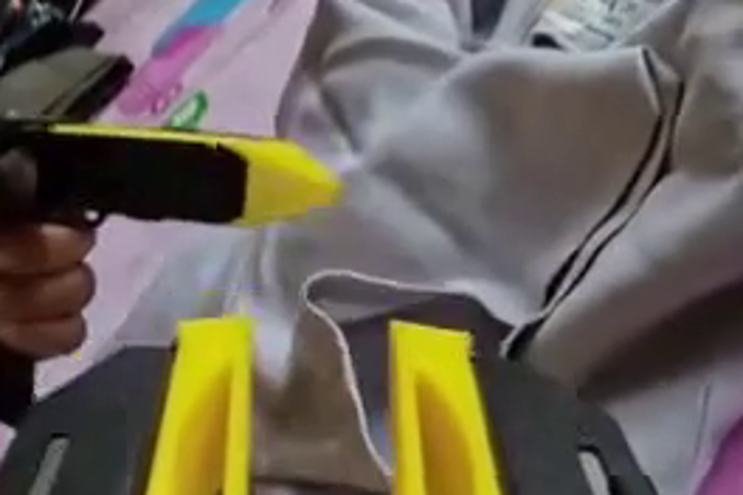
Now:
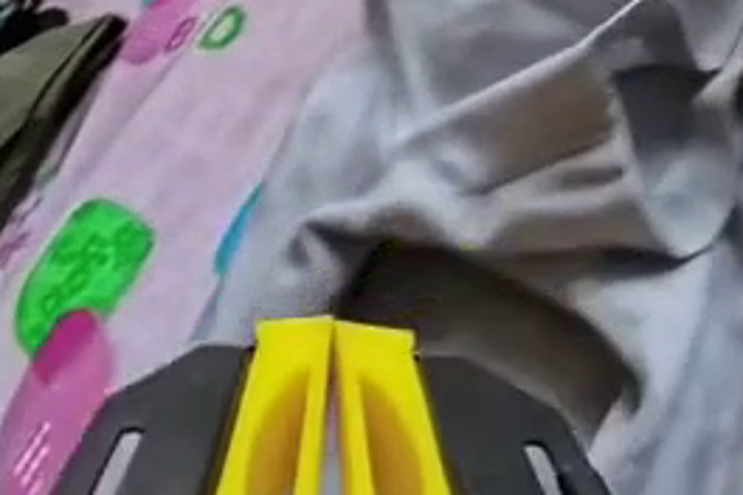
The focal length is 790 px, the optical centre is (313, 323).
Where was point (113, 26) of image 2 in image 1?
[120, 67]
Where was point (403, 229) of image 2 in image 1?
hidden
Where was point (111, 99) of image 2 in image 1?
hidden
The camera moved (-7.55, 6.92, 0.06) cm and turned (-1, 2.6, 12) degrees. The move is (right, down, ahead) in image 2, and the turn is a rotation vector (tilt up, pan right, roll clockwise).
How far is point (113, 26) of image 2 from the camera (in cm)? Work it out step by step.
Same point in image 1: (120, 67)
Lens distortion: too large to triangulate
Depth ≈ 68.0 cm
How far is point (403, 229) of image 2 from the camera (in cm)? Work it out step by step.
Same point in image 1: hidden, so can't triangulate
Depth ≈ 24.4 cm
